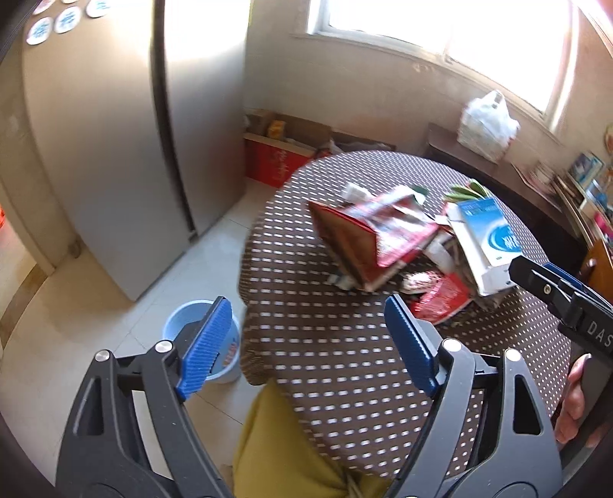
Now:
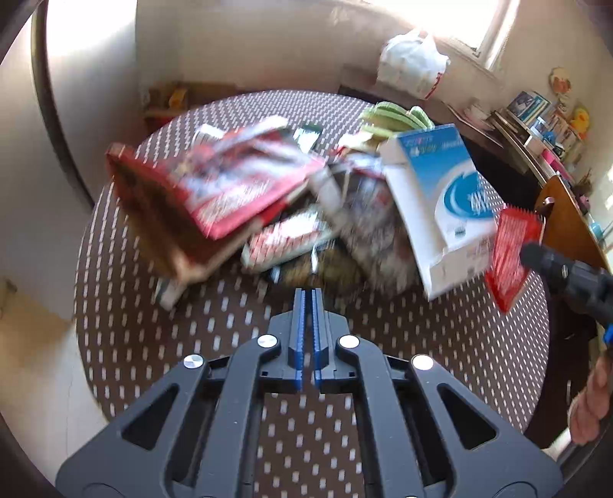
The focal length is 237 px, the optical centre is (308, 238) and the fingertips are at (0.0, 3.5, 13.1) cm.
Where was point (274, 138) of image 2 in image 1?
[405, 204]
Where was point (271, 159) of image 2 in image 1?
[404, 219]
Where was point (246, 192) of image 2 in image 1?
[394, 241]
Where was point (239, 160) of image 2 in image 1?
[387, 218]
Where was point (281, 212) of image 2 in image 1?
[413, 256]
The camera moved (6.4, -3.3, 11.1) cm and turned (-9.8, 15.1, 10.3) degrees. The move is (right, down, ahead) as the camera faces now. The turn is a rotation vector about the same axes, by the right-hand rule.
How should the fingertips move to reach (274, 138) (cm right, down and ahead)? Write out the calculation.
Match in image 1: (405, 204)
Lens distortion: too large to triangulate
Estimated depth ≈ 21.2 cm
Right of the camera ≈ -3.3 cm
Down from the camera ≈ -9.6 cm
Offset = (right, down, depth) − fingertips = (-3.3, -9.6, 21.2) − (0.0, 3.5, 13.1) = (-3.3, -13.1, 8.1) cm
Between the fingers? no
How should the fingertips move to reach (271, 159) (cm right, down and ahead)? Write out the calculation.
Match in image 1: (404, 219)
Lens distortion: too large to triangulate
Estimated depth ≈ 19.9 cm
Right of the camera ≈ -3.2 cm
Down from the camera ≈ -7.0 cm
Offset = (right, down, depth) − fingertips = (-3.2, -7.0, 19.9) − (0.0, 3.5, 13.1) = (-3.2, -10.5, 6.8) cm
Between the fingers? no
